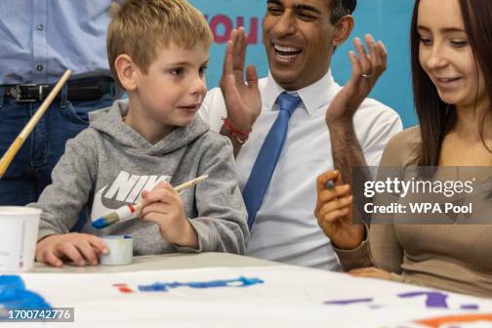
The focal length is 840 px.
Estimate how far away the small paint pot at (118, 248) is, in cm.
122.1
